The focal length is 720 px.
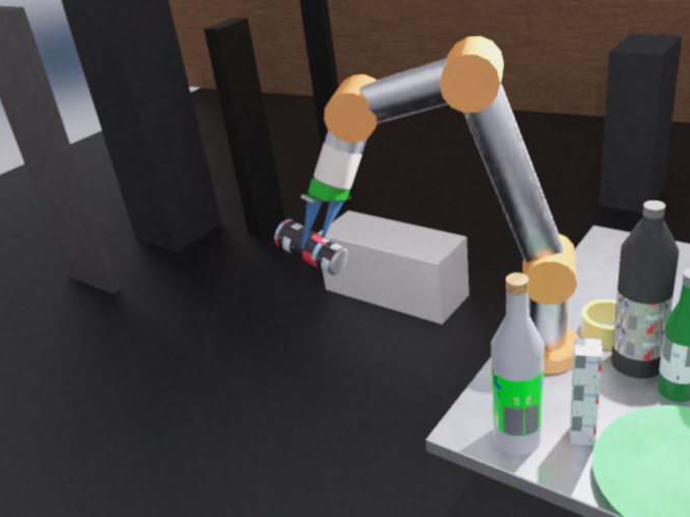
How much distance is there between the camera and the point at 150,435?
2465 millimetres

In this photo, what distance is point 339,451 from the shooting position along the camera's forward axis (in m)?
2.287

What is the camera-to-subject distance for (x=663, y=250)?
43.01 inches

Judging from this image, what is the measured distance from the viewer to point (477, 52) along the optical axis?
3.300 feet

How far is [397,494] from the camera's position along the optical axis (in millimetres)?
2109

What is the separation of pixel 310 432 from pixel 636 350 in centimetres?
140.2

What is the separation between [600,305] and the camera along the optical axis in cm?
133.6

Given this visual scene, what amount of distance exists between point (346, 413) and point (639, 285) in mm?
1471

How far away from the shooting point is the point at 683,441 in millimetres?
1077

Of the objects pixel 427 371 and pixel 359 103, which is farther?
pixel 427 371

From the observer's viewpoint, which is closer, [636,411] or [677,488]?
[677,488]

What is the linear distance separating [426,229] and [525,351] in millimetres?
1903

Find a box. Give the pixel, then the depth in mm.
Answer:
[585, 391], 1046 mm

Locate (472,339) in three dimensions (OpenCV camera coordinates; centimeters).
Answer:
(48.5, 30.5, 269.6)

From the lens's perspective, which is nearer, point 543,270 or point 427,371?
point 543,270

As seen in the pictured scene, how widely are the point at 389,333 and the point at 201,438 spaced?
81.4 centimetres

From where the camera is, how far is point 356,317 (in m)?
2.911

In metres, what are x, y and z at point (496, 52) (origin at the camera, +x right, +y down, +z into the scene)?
(0.225, -0.306, 1.056)
